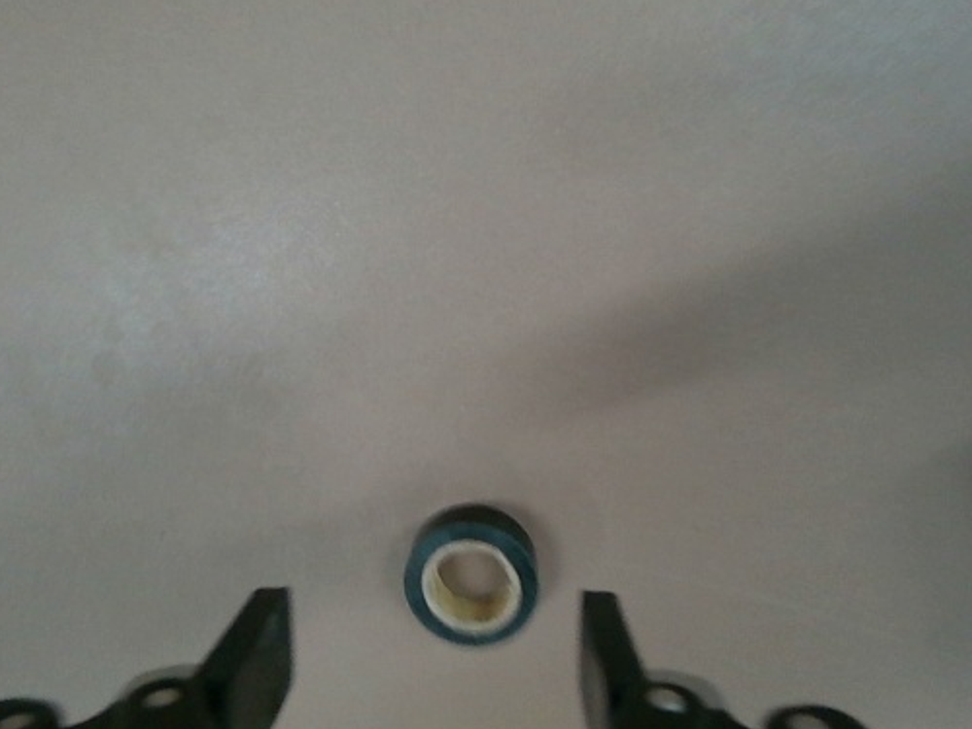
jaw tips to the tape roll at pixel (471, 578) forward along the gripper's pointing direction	5.5 inches
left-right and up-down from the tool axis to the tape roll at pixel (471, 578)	right 0.3 inches / down 1.3 inches
